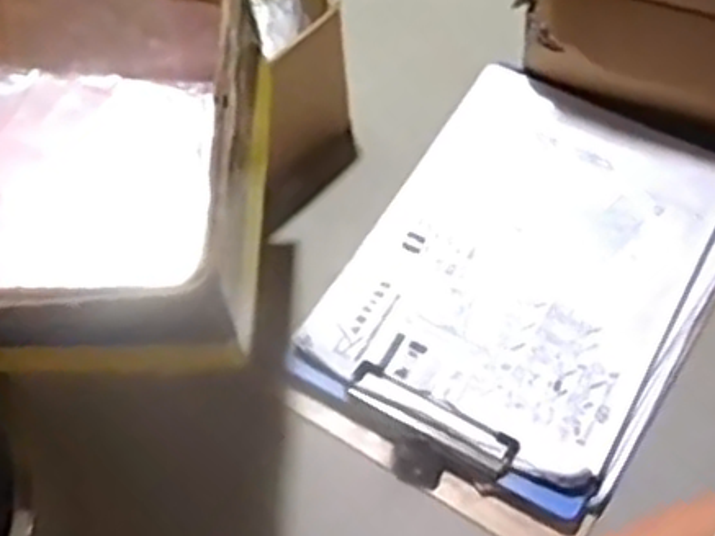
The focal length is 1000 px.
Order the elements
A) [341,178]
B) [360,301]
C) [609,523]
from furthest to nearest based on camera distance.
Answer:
1. [341,178]
2. [360,301]
3. [609,523]

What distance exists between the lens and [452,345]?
65.9 cm

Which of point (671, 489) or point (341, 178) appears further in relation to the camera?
point (341, 178)

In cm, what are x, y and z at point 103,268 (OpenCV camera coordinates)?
(-14.2, 0.1, 57.8)

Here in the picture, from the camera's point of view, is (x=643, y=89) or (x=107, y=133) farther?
(x=643, y=89)

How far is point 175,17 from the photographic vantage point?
599mm

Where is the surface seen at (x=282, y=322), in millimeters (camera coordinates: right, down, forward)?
(-50, 37, 684)

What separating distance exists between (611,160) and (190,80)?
0.313 meters

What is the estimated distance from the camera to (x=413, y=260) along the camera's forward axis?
27.54 inches

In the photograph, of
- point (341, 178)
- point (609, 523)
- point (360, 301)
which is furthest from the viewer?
point (341, 178)

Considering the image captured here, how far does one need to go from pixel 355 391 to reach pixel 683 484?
0.694 ft

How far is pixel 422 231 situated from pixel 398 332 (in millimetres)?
85

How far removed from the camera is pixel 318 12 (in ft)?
2.272

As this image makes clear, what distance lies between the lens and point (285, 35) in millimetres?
705

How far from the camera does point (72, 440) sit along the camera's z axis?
2.047ft

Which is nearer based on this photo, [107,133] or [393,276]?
[107,133]

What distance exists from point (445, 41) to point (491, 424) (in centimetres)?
33.5

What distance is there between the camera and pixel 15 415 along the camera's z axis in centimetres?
61.7

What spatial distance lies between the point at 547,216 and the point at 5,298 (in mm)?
390

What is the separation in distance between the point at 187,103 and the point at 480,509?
0.304m

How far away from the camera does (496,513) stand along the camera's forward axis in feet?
2.003

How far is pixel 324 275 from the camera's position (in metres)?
0.700

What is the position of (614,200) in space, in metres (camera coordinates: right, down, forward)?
(0.186, -0.049, 0.719)
